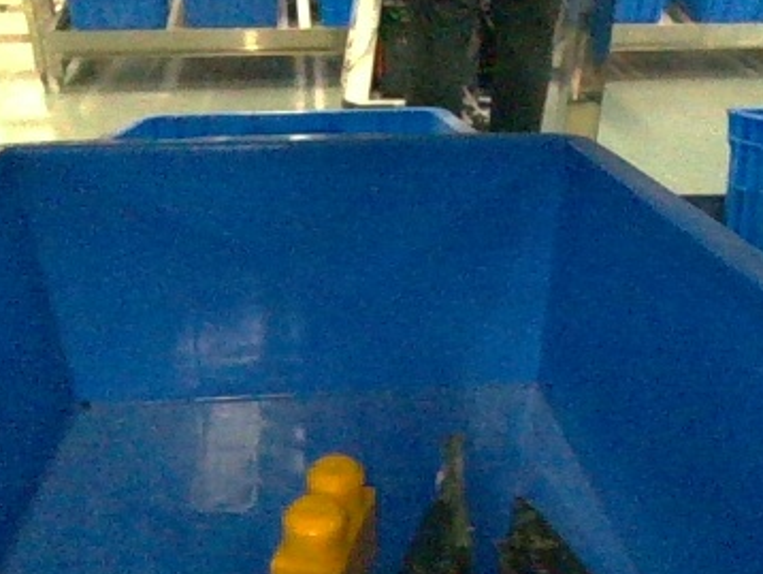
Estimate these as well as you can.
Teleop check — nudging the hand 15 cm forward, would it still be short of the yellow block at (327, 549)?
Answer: Yes
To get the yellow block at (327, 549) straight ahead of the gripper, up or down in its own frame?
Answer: Down
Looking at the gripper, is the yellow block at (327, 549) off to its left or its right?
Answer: left
